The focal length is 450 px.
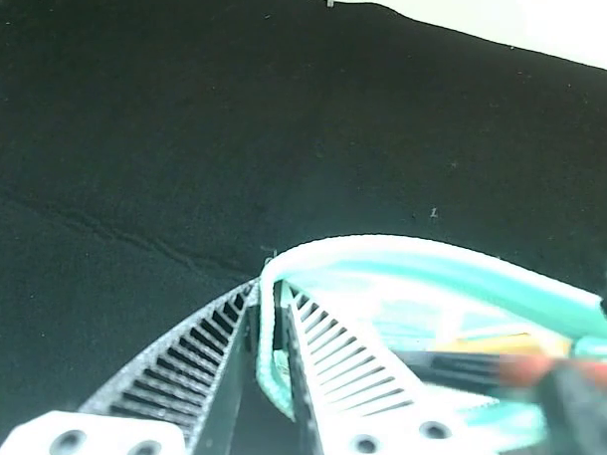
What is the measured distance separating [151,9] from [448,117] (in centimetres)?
24.3

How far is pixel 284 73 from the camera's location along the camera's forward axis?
336 millimetres

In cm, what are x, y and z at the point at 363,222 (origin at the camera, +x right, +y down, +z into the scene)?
(4.0, -0.3, 29.8)

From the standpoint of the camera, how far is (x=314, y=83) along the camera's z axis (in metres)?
0.333

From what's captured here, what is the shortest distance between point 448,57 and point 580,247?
163mm

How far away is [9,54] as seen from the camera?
34.6cm

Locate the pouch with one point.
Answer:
(438, 272)

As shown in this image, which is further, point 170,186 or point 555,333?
point 170,186

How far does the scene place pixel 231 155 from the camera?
31.6cm

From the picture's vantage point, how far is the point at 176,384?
0.290 ft

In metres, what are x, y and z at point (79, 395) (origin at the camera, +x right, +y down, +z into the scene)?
(-0.134, 0.100, 0.270)

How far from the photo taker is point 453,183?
30.4cm

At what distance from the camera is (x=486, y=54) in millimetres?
335

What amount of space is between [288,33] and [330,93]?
0.062m

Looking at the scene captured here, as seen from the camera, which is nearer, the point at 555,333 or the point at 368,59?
the point at 555,333

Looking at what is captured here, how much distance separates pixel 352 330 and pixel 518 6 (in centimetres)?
35.0

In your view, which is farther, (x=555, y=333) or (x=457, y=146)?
(x=457, y=146)

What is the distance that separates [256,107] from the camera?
1.076 ft
